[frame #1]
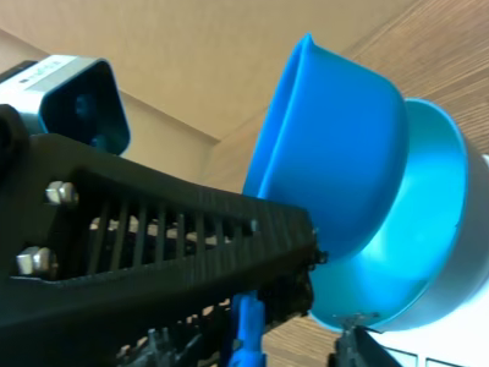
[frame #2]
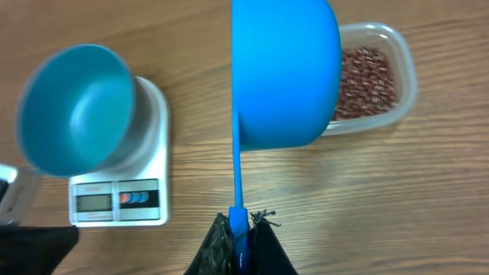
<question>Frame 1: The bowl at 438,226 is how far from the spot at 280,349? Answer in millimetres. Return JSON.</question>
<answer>{"result_mm": 256}</answer>
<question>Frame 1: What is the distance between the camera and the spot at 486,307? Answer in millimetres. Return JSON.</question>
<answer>{"result_mm": 242}</answer>
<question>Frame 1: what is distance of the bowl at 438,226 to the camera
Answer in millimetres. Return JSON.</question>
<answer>{"result_mm": 291}</answer>
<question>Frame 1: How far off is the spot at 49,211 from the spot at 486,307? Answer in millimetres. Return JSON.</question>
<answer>{"result_mm": 260}</answer>
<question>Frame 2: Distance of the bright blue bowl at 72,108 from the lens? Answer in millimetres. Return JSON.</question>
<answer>{"result_mm": 392}</answer>
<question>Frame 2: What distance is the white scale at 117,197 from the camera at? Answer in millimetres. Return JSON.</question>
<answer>{"result_mm": 384}</answer>
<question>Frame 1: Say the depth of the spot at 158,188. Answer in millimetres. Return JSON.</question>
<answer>{"result_mm": 103}</answer>
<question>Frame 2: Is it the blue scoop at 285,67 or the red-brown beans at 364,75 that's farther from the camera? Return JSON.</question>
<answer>{"result": "red-brown beans"}</answer>
